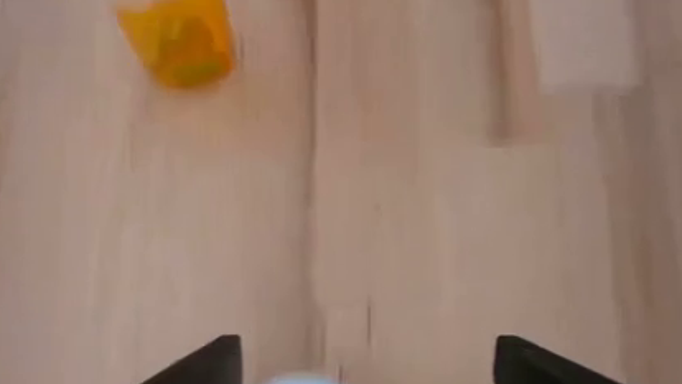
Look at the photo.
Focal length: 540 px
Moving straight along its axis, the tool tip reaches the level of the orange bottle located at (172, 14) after 99 millimeters.
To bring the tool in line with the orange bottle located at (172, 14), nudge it left.
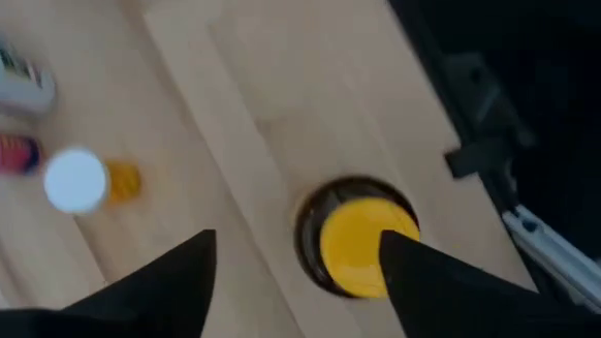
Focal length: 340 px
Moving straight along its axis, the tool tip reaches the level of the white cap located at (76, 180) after 124 millimeters.
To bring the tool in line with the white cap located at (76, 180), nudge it left.
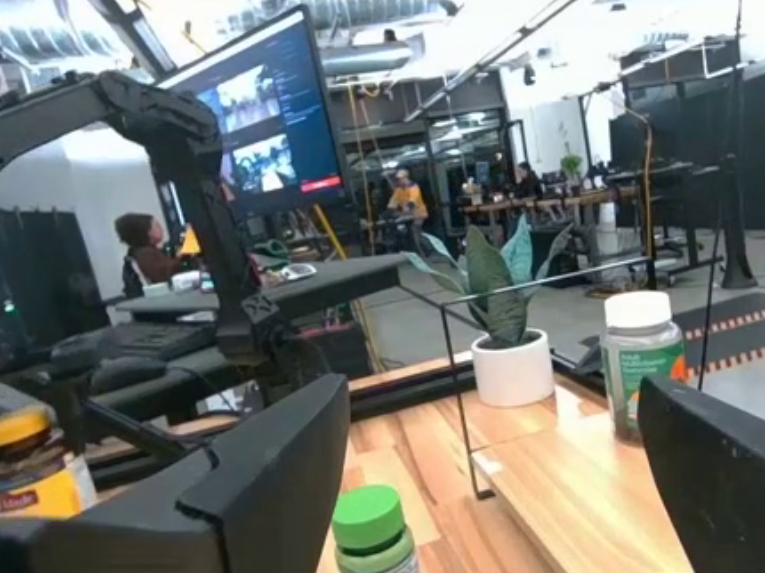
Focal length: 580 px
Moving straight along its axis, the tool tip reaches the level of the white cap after 319 millimeters.
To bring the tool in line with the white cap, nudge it right.
